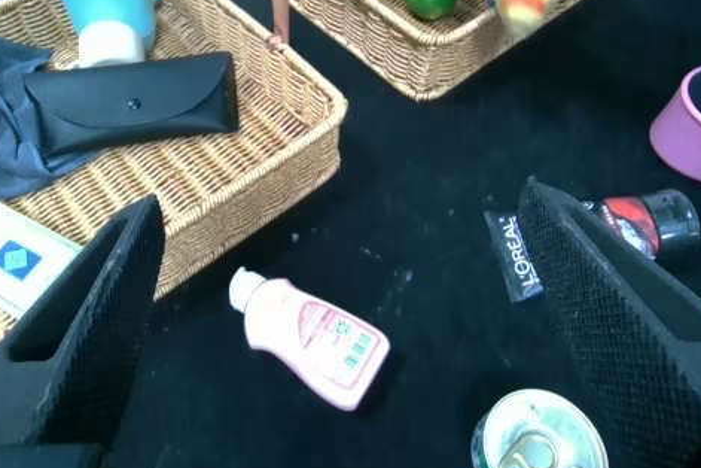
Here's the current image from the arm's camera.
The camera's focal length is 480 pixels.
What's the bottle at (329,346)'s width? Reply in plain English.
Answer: Best guess: 4.5 centimetres.
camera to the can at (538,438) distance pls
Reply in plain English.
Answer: 26.7 centimetres or so.
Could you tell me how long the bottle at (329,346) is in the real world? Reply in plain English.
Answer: Best guess, 11.1 centimetres.
